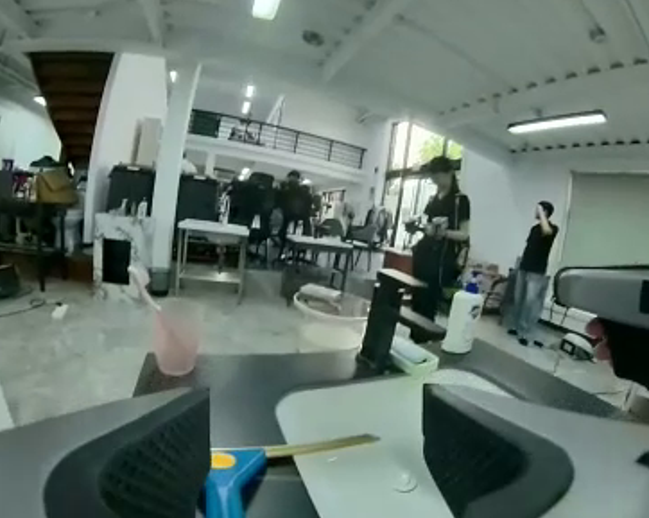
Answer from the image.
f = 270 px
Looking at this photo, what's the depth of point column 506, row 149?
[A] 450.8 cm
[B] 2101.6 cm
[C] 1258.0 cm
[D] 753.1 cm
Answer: [A] 450.8 cm
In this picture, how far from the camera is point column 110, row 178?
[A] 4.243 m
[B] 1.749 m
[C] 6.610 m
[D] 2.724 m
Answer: [D] 2.724 m
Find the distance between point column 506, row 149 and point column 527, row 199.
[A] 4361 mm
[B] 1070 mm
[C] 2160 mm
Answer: [B] 1070 mm
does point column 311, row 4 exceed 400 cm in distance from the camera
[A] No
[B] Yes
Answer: [A] No
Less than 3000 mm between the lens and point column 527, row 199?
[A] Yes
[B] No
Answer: [B] No
